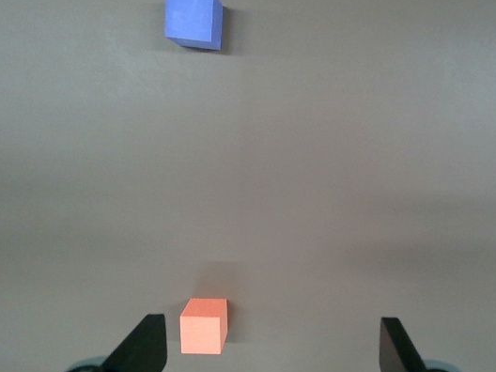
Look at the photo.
Q1. Give the horizontal offset in the image from the fingertips to the small matte sky-blue cube at x=194, y=10.
A1. 0.118 m to the left

Q2. gap between jaw tips and the orange block at x=205, y=316?
A2. around 0.427 m

Q3. What forward distance along the gripper's axis separates the fingertips from the small matte sky-blue cube at x=194, y=10?
A3. around 0.319 m

